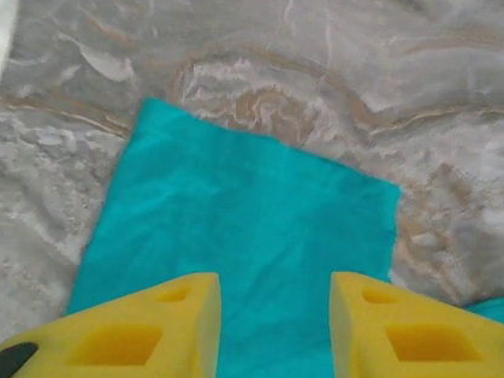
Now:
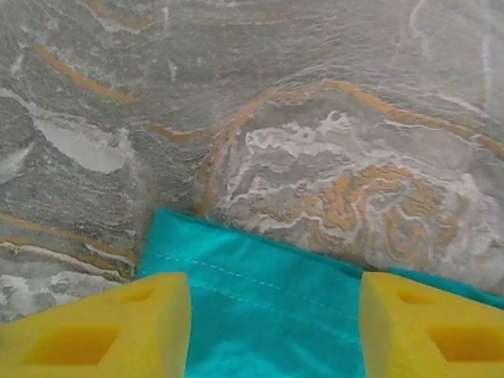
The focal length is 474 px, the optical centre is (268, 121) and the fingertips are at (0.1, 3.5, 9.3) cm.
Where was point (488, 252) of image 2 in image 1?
[333, 141]
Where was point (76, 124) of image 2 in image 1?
[103, 55]
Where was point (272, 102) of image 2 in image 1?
[208, 52]
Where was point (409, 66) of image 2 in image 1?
[284, 38]
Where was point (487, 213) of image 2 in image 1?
[331, 119]
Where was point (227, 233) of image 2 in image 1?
[182, 113]
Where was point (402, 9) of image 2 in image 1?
[280, 9]
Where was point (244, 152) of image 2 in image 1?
[192, 76]
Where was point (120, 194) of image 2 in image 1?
[125, 92]
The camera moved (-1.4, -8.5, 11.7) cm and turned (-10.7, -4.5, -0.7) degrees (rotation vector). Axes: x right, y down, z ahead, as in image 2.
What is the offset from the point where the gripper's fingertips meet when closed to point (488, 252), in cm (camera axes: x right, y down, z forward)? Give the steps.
Same point in image 1: (333, 141)
Lens distortion: small
Corrected for the turn = (333, 141) rotated by (10.7, 4.5, 0.7) degrees = (373, 53)
Shift in y = 53 − 252 = -199 px
Pixels from centre = 53 − 121 = -68 px
Depth = (focal length × move down − pixels from centre × move ahead) / shift = (474 × (-8.5) − (-68) × 11.7) / (-199) = (-4029 − (-795.6)) / (-199) = -3233.4 / (-199) = 16.2 cm
Right of the camera = (x − centre x) × depth / focal length = (488 − 268) × 16.2 / 474 = 7.5 cm
Down from the camera = (y − centre y) × depth / focal length = (252 − 121) × 16.2 / 474 = 4.5 cm
From the fingertips = (right, down, depth) − fingertips = (7.5, 4.5, 16.2) − (0.1, 3.5, 9.3) = (7.4, 1.0, 6.9) cm
If I closed now, would that point be between the fingertips? no
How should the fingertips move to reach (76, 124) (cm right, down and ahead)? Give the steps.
Same point in image 1: (103, 55)
Lens distortion: small
Corrected for the turn = (103, 55) rotated by (10.7, 4.5, 0.7) degrees = (139, -38)
Shift in y = -38 − 124 = -162 px
Pixels from centre = -38 − 121 = -159 px
Depth = (focal length × move down − pixels from centre × move ahead) / shift = (474 × (-8.5) − (-159) × 11.7) / (-162) = (-4029 − (-1860.3)) / (-162) = -2168.7 / (-162) = 13.4 cm
Right of the camera = (x − centre x) × depth / focal length = (76 − 268) × 13.4 / 474 = -5.4 cm
Down from the camera = (y − centre y) × depth / focal length = (124 − 121) × 13.4 / 474 = 0.1 cm
From the fingertips = (right, down, depth) − fingertips = (-5.4, 0.1, 13.4) − (0.1, 3.5, 9.3) = (-5.5, -3.4, 4.1) cm
If I closed now, would that point be between the fingertips? no
